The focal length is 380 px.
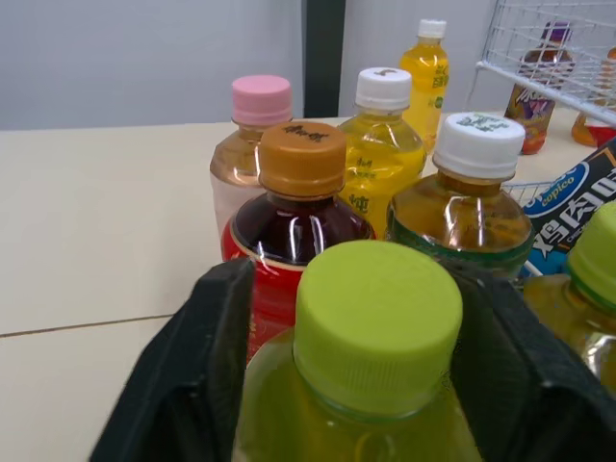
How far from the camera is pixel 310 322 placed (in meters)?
0.07

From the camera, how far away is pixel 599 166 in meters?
0.24

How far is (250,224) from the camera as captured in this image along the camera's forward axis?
146 millimetres

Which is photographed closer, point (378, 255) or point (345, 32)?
point (378, 255)

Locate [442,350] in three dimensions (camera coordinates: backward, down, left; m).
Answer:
(-0.068, 0.022, -0.024)

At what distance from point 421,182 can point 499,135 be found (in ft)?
0.14

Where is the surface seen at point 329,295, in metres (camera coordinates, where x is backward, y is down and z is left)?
(-0.075, 0.013, -0.004)

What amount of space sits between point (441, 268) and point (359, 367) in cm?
3.0

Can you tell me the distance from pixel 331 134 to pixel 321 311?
0.269 ft

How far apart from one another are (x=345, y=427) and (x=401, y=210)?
0.346 ft

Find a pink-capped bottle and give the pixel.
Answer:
(261, 126)

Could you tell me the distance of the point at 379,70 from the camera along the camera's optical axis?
0.697 ft

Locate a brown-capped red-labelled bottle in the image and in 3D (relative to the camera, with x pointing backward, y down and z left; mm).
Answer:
[303, 206], at (-141, -9, 2)

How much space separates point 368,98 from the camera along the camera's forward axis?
20.5cm

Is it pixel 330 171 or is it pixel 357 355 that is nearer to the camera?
pixel 357 355

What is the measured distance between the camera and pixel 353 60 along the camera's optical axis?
70.9cm

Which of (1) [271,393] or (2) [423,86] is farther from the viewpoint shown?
(2) [423,86]

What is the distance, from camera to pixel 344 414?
7.5 centimetres

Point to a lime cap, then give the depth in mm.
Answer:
(375, 328), 68 mm

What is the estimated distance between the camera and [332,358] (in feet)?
0.23
